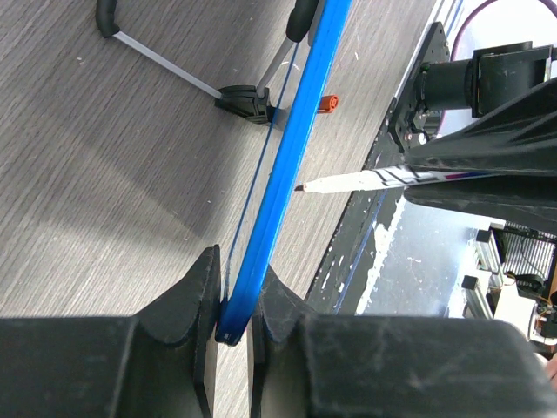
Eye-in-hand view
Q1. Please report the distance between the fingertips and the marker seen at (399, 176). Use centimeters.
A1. 9.0 centimetres

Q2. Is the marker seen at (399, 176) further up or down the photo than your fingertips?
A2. up

